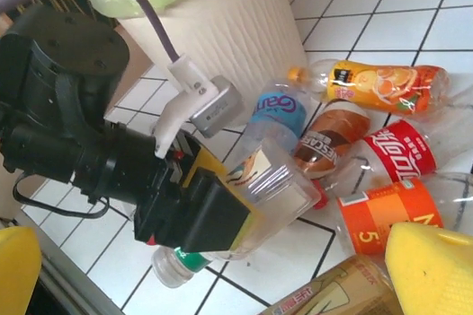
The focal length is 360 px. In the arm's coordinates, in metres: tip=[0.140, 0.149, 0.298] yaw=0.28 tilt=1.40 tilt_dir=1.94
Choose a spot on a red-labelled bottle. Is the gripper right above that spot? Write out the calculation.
Red-labelled bottle: pixel (397, 153)
Spot straight below the gripper: below the image
Error right in the image ~ 0.088 m
Error up in the image ~ 0.198 m
Image right, in the arm's axes = (cos(yaw), sin(yaw)) = (cos(0.28), sin(0.28)) = (0.961, 0.276)
Image up, in the arm's axes = (-sin(yaw), cos(yaw)) = (-0.276, 0.961)
Move = error right * image right + error up * image up = 0.088 * (0.961, 0.276) + 0.198 * (-0.276, 0.961) = (0.030, 0.215) m
Target = tip + move = (0.140, 0.149) + (0.030, 0.215) = (0.170, 0.364) m
Length of the move = sqrt(0.030**2 + 0.215**2) = 0.217 m
Lined up (within 0.02 m)? 0.217 >= 0.02, so no
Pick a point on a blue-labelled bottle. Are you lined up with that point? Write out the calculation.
Blue-labelled bottle: pixel (272, 112)
Spot straight below the gripper: below the image
Error right in the image ~ -0.018 m
Error up in the image ~ 0.310 m
Image right, in the arm's axes = (cos(yaw), sin(yaw)) = (cos(0.28), sin(0.28)) = (0.961, 0.276)
Image up, in the arm's axes = (-sin(yaw), cos(yaw)) = (-0.276, 0.961)
Move = error right * image right + error up * image up = -0.018 * (0.961, 0.276) + 0.310 * (-0.276, 0.961) = (-0.103, 0.293) m
Target = tip + move = (0.140, 0.149) + (-0.103, 0.293) = (0.037, 0.442) m
Length of the move = sqrt((-0.103)**2 + 0.293**2) = 0.311 m
Lined up (within 0.02 m)? 0.311 >= 0.02, so no
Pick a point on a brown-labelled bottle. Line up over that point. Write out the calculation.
Brown-labelled bottle: pixel (325, 144)
Spot straight below the gripper: below the image
Error right in the image ~ 0.029 m
Error up in the image ~ 0.246 m
Image right, in the arm's axes = (cos(yaw), sin(yaw)) = (cos(0.28), sin(0.28)) = (0.961, 0.276)
Image up, in the arm's axes = (-sin(yaw), cos(yaw)) = (-0.276, 0.961)
Move = error right * image right + error up * image up = 0.029 * (0.961, 0.276) + 0.246 * (-0.276, 0.961) = (-0.040, 0.244) m
Target = tip + move = (0.140, 0.149) + (-0.040, 0.244) = (0.100, 0.393) m
Length of the move = sqrt((-0.040)**2 + 0.244**2) = 0.247 m
Already lined up (within 0.02 m)? 0.247 >= 0.02, so no
